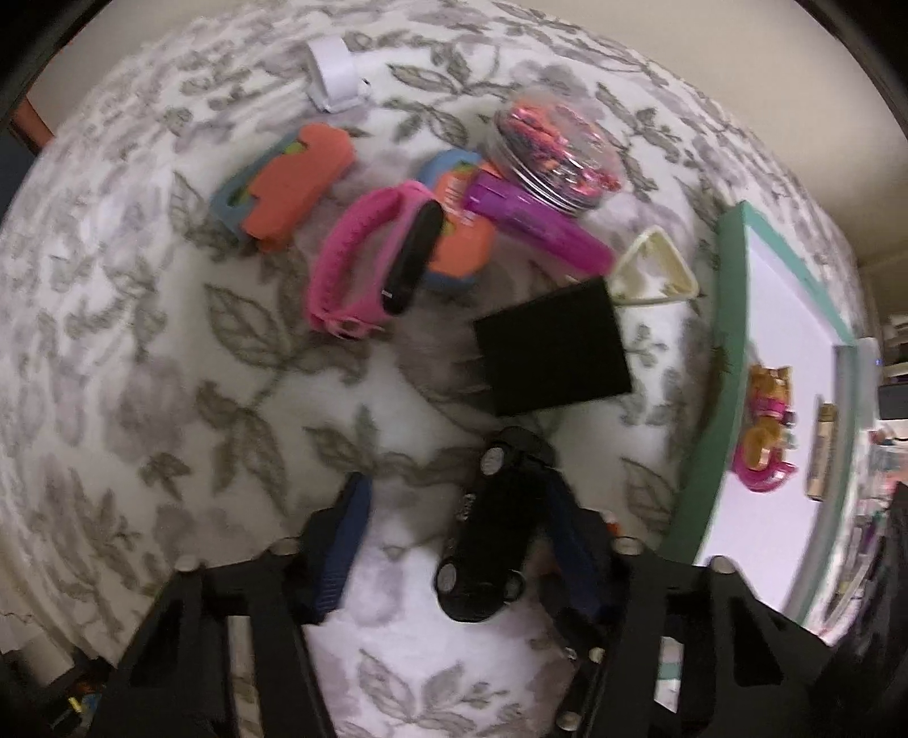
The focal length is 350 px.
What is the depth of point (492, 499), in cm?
10.9
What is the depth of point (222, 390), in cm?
13.0
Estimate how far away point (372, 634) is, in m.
0.126
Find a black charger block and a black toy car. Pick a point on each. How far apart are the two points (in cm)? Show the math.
Black charger block: pixel (553, 349), depth ≈ 11.3 cm
Black toy car: pixel (490, 531), depth ≈ 10.7 cm
Difference across the image ≈ 6.3 cm
Depth difference = 11.3 − 10.7 = 0.6 cm
Total distance = √(difference across the image² + depth difference²) = √(6.3² + 0.6²) = 6.3 cm
